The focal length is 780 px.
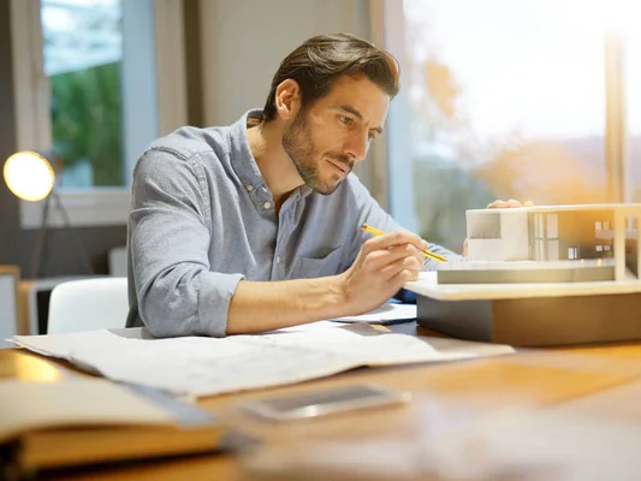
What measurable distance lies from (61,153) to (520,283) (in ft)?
10.6

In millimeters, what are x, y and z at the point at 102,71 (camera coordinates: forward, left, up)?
(4005, 1122, 871)

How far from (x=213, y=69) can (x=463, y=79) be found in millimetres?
1612

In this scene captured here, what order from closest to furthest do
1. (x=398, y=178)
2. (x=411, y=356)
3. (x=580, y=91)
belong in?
(x=411, y=356), (x=580, y=91), (x=398, y=178)

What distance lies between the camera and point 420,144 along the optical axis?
116 inches

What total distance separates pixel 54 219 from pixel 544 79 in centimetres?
233

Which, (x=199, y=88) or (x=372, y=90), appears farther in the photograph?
(x=199, y=88)

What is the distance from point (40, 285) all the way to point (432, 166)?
5.47 ft

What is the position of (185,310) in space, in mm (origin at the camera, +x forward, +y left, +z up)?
(1198, 208, -108)

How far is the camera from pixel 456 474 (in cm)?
57

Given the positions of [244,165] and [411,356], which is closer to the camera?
[411,356]

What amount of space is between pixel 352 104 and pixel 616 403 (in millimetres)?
974

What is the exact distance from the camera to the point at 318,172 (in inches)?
65.8

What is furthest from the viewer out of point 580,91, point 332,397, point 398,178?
point 398,178

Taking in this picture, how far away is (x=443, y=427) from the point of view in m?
0.69

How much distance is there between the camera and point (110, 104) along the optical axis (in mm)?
4052

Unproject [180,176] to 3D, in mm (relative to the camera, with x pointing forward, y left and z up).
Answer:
(1478, 265, 122)

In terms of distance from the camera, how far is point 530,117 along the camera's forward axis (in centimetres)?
252

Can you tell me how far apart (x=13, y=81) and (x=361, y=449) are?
337 cm

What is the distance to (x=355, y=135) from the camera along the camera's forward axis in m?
1.64

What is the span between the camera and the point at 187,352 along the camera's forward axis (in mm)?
1036

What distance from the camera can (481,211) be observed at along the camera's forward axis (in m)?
1.24
